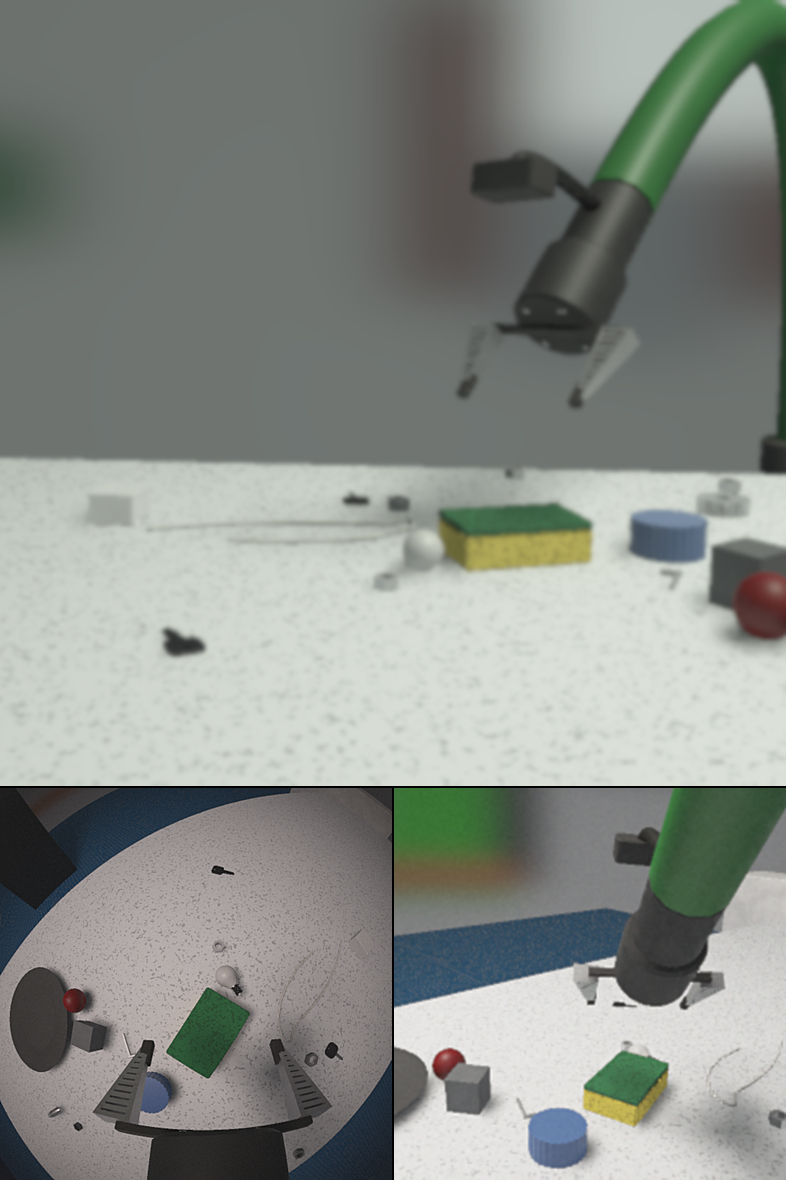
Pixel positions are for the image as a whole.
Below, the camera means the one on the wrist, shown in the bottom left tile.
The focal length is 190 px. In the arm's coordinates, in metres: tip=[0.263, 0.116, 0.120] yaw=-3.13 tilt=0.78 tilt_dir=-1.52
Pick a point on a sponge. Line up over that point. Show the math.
Sponge: pixel (208, 1033)
Spot straight below the gripper: (211, 1035)
Offset right in the picture ≈ -0.004 m
Offset up in the picture ≈ 0.002 m
Picture right, in the arm's axes = (cos(yaw), sin(yaw)) = (cos(-3.13), sin(-3.13)) = (-1.000, -0.012)
Picture up, in the arm's axes = (-sin(yaw), cos(yaw)) = (0.012, -1.000)
Move = offset right × picture right + offset up × picture up = -0.004 × (-1.000, -0.012) + 0.002 × (0.012, -1.000) = (0.004, -0.002) m
Target = tip + move = (0.263, 0.116) + (0.004, -0.002) = (0.267, 0.114) m
Length of the move = √(0.004² + (-0.002)²) = 0.004 m
Lined up already (within 0.02 m)? 0.004 < 0.02, so yes
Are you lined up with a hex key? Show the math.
Hex key: pixel (127, 1046)
Spot straight below the gripper: (211, 1035)
Offset right in the picture ≈ -0.121 m
Offset up in the picture ≈ -0.025 m
Picture right, in the arm's axes = (cos(yaw), sin(yaw)) = (cos(-3.13), sin(-3.13)) = (-1.000, -0.012)
Picture up, in the arm's axes = (-sin(yaw), cos(yaw)) = (0.012, -1.000)
Move = offset right × picture right + offset up × picture up = -0.121 × (-1.000, -0.012) + (-0.025) × (0.012, -1.000) = (0.121, 0.026) m
Target = tip + move = (0.263, 0.116) + (0.121, 0.026) = (0.384, 0.142) m
Length of the move = √(0.121² + 0.026²) = 0.124 m
Lined up (within 0.02 m)? 0.124 ≥ 0.02, so no
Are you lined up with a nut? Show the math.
Nut: pixel (221, 944)
Spot straight below the gripper: (211, 1035)
Offset right in the picture ≈ 0.015 m
Offset up in the picture ≈ 0.129 m
Picture right, in the arm's axes = (cos(yaw), sin(yaw)) = (cos(-3.13), sin(-3.13)) = (-1.000, -0.012)
Picture up, in the arm's axes = (-sin(yaw), cos(yaw)) = (0.012, -1.000)
Move = offset right × picture right + offset up × picture up = 0.015 × (-1.000, -0.012) + 0.129 × (0.012, -1.000) = (-0.013, -0.129) m
Target = tip + move = (0.263, 0.116) + (-0.013, -0.129) = (0.250, -0.013) m
Length of the move = √((-0.013)² + (-0.129)²) = 0.130 m
Lined up (within 0.02 m)? 0.130 ≥ 0.02, so no
